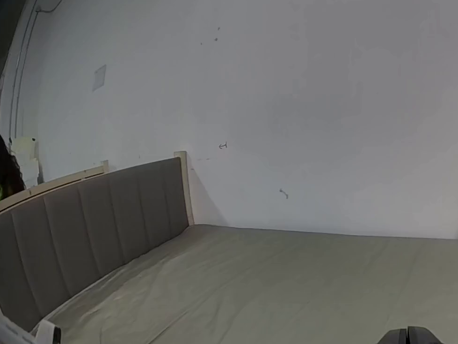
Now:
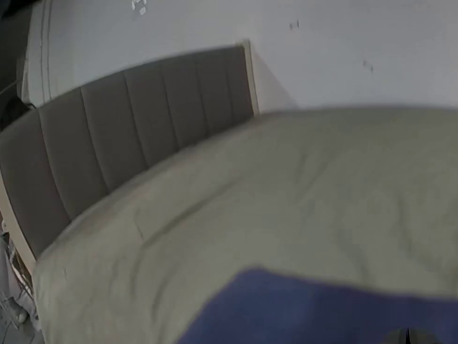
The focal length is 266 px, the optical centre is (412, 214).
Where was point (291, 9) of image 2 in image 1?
[221, 130]
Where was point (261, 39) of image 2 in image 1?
[196, 151]
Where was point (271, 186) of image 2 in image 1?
[193, 336]
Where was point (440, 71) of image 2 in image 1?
[345, 201]
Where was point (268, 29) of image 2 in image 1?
[202, 145]
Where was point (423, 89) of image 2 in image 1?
[331, 217]
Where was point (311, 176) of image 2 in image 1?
[220, 331]
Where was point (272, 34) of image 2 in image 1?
[205, 151]
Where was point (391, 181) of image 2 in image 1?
[271, 343]
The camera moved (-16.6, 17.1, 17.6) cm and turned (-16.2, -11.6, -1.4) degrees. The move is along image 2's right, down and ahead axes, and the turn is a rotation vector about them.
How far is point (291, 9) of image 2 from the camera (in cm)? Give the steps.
Same point in image 1: (221, 130)
Lens distortion: too large to triangulate
Estimated depth ~ 83.8 cm
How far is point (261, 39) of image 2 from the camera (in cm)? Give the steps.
Same point in image 1: (196, 151)
Lens distortion: too large to triangulate
Estimated depth ~ 92.0 cm
